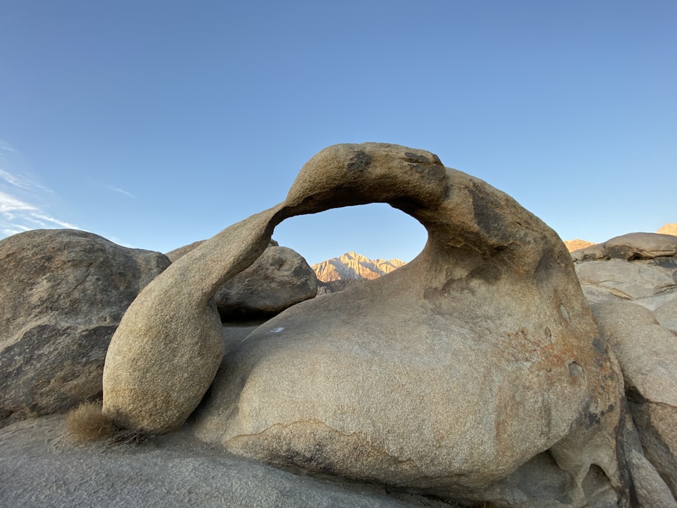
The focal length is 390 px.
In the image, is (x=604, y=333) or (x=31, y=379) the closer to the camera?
(x=31, y=379)

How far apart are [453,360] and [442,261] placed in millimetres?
1190

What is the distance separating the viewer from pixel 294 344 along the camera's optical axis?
349 centimetres

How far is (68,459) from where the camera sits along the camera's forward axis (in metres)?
2.59

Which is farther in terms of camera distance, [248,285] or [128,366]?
[248,285]

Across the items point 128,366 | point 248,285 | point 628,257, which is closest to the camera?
point 128,366

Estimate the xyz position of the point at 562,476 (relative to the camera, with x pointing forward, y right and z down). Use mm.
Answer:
(3438, 1950, 1938)

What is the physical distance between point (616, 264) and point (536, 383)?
7.90m

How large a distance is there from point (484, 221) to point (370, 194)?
1.04 m

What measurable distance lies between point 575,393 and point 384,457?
1.79 metres

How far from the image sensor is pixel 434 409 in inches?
115

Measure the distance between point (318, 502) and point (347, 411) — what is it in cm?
62

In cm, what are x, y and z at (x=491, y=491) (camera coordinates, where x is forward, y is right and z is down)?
(321, 125, 193)

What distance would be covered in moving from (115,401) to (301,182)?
220cm

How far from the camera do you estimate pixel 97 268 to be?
379 cm

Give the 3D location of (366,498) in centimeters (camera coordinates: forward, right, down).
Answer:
(274, 19, 169)

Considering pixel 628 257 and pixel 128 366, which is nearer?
pixel 128 366

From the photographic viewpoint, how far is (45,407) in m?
3.25

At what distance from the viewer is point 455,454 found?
9.46ft

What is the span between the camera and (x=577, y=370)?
3494mm

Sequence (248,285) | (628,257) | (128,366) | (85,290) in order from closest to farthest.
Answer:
(128,366), (85,290), (248,285), (628,257)

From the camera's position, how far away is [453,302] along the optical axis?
395 cm

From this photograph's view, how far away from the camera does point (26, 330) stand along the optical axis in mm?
3264
